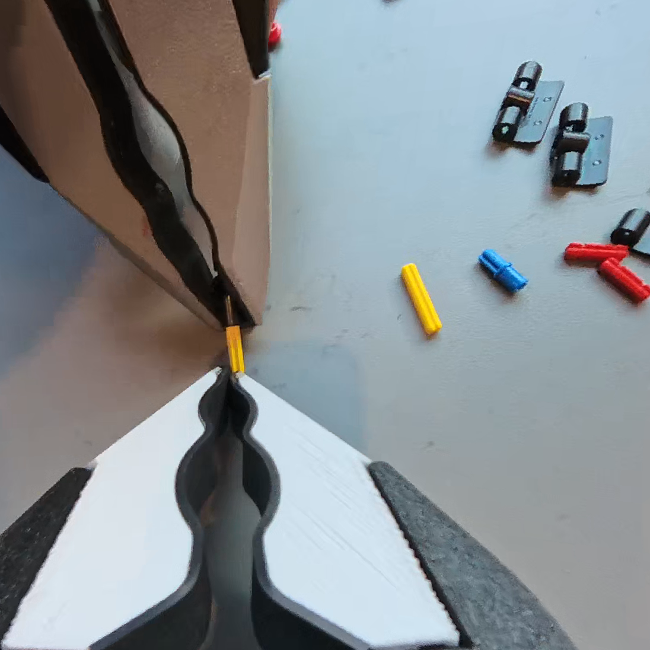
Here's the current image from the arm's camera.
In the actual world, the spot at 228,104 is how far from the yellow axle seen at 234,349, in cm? I get 6 centimeters.
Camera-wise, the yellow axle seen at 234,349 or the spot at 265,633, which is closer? The spot at 265,633, I think.
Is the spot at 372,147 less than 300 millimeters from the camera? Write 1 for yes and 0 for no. 1
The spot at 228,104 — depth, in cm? Around 12 centimeters.
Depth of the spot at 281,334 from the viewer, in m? Somewhere near 0.16 meters.
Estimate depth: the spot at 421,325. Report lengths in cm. Close to 16 centimeters.
